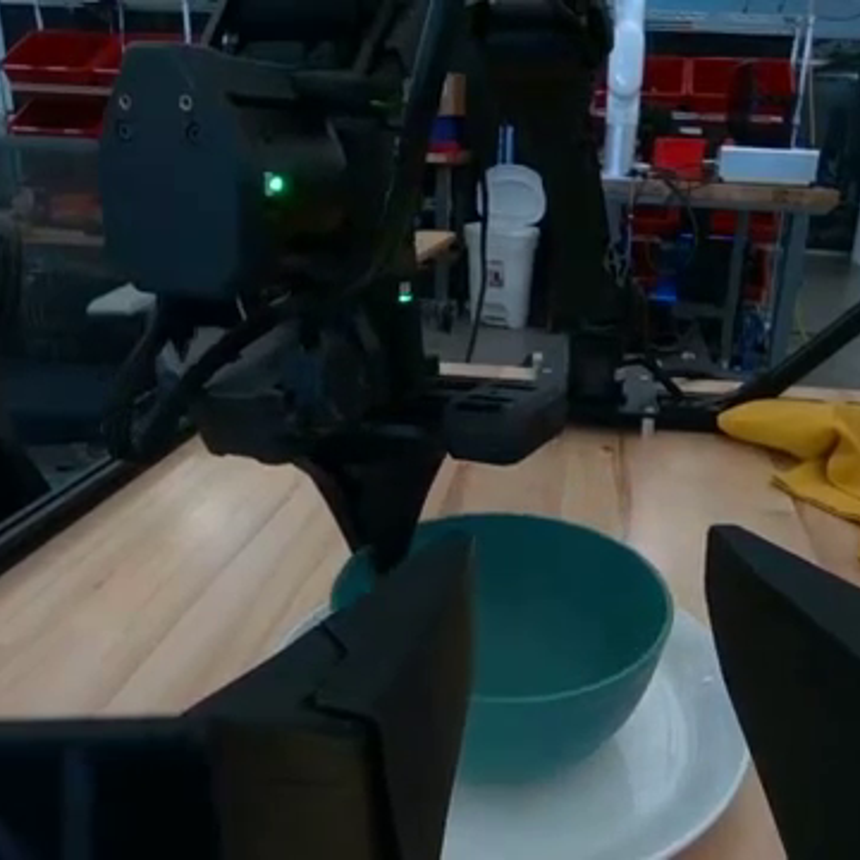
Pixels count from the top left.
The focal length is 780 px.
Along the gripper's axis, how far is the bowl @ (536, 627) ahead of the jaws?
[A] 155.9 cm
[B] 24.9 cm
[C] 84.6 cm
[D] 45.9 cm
[B] 24.9 cm
